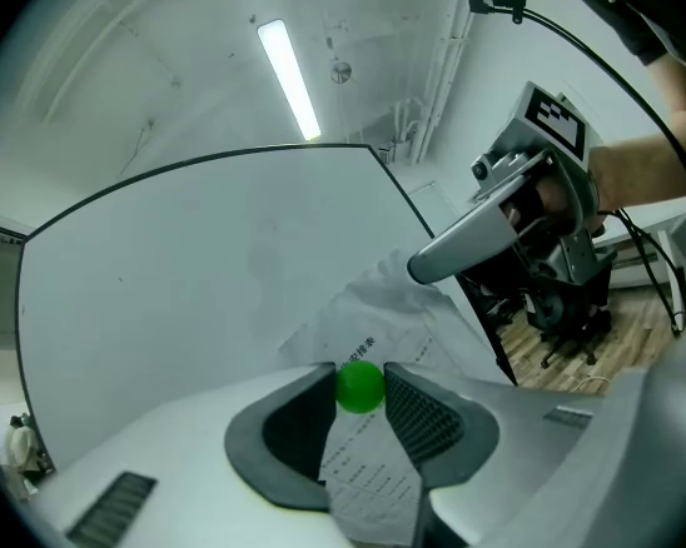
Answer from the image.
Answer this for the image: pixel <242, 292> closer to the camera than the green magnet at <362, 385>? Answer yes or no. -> no
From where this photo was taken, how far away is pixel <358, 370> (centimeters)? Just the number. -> 12
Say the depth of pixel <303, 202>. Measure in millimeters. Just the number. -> 428
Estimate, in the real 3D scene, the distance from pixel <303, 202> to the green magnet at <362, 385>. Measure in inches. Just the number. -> 16
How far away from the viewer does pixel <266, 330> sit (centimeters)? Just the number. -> 31
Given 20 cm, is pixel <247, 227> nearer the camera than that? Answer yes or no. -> no
